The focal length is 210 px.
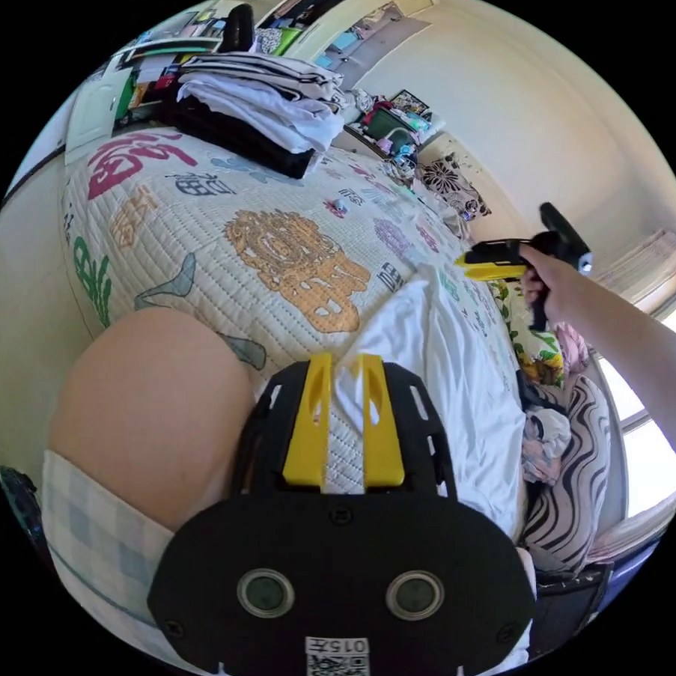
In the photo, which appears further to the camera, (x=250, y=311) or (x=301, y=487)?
(x=250, y=311)

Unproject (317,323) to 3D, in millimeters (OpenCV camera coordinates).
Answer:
(-19, -13, 190)

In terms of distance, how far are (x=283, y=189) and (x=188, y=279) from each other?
23.6 cm

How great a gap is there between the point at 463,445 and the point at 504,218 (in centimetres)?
211.9

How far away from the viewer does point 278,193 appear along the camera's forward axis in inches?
10.47

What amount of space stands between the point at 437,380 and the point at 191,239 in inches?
12.81

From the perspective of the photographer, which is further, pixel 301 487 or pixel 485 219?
pixel 485 219

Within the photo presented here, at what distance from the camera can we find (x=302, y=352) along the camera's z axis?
6.71 inches

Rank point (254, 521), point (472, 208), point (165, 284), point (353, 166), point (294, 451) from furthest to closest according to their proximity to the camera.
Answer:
point (472, 208) > point (353, 166) > point (165, 284) > point (294, 451) > point (254, 521)

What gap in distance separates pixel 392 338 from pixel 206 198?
0.27m

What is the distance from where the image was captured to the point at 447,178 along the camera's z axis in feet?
3.96

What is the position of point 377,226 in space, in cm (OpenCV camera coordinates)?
(8.0, -23.0, 39.6)

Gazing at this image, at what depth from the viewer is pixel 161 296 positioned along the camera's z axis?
0.13 metres

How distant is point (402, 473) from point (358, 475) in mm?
136

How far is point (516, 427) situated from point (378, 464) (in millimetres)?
637

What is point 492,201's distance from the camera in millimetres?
1324

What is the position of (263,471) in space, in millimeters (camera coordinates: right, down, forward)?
(-25, 44, 59)

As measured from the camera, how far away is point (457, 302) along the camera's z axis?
0.48 meters

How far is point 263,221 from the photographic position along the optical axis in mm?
218

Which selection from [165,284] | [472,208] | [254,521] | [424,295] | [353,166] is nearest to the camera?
[254,521]

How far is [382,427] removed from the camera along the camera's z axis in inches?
2.94

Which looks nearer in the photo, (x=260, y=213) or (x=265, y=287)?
(x=265, y=287)

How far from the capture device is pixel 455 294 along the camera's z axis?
1.640 feet
